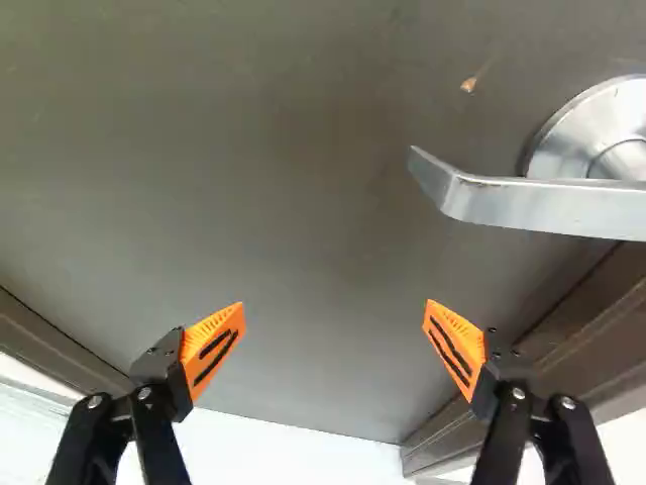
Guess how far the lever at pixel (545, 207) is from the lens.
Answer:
approximately 11 cm
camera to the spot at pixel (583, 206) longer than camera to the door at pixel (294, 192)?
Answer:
no
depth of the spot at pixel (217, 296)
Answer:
approximately 33 cm
